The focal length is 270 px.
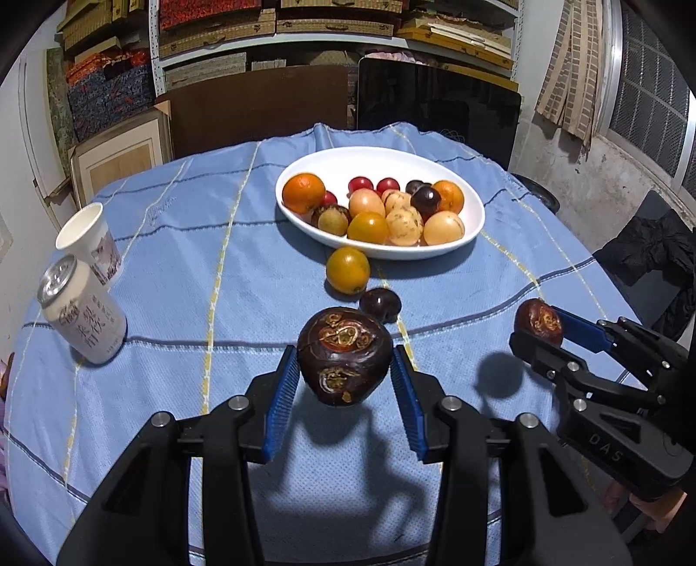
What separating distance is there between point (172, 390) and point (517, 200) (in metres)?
0.52

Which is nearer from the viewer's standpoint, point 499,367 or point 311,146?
point 499,367

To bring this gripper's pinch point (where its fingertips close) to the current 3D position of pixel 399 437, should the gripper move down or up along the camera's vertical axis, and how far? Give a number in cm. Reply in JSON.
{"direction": "down", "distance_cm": 6.7}

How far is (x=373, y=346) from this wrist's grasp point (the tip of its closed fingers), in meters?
0.03

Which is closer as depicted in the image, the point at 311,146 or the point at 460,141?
the point at 311,146

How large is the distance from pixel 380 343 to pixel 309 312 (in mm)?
119

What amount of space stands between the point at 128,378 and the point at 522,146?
195.5cm

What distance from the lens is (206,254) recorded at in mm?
264

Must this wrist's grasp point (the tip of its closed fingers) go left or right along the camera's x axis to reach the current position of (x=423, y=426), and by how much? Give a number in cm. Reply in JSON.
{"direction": "right", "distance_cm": 2.5}

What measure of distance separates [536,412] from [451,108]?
138.9 centimetres

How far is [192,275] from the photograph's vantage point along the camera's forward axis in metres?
0.24

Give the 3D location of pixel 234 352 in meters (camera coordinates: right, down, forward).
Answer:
(-0.085, 0.052, 0.193)

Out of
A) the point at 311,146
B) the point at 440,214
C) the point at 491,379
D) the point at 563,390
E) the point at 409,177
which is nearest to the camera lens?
the point at 563,390

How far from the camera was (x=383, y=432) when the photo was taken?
159 mm

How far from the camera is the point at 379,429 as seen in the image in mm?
161

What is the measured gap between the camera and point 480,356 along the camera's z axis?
198mm

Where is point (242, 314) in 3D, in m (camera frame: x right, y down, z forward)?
(-0.086, 0.023, 0.217)

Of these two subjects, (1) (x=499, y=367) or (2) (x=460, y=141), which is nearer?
(1) (x=499, y=367)

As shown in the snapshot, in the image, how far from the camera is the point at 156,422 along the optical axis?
61 mm

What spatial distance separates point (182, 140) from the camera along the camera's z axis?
0.93 metres

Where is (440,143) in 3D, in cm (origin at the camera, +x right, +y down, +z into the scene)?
(22.4, -33.1, 52.6)

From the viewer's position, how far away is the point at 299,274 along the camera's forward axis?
250 mm

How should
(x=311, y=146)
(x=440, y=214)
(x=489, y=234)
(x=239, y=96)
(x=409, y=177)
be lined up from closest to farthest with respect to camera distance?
(x=440, y=214), (x=489, y=234), (x=409, y=177), (x=311, y=146), (x=239, y=96)

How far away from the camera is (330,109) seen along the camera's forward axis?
1050 millimetres

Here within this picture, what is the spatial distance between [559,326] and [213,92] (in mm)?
1348

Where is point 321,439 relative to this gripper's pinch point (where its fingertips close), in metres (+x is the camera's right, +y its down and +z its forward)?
(-0.015, 0.066, 0.025)

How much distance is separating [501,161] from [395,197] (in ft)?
5.05
